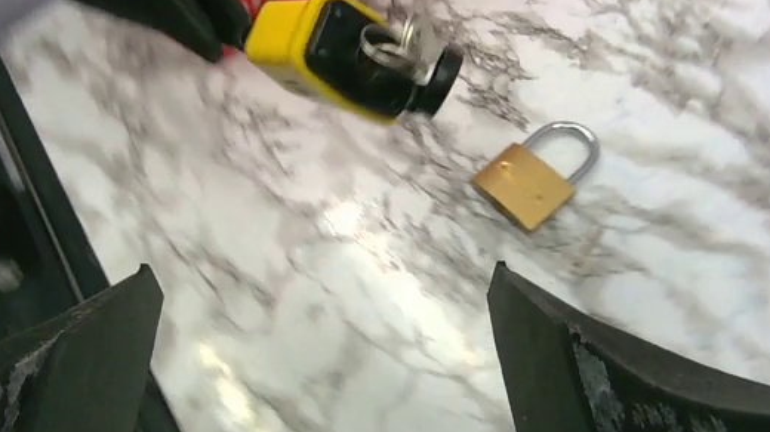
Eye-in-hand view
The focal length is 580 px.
Let's figure out how wide the small brass padlock at (517, 179) is.
Probably around 6.1 centimetres.
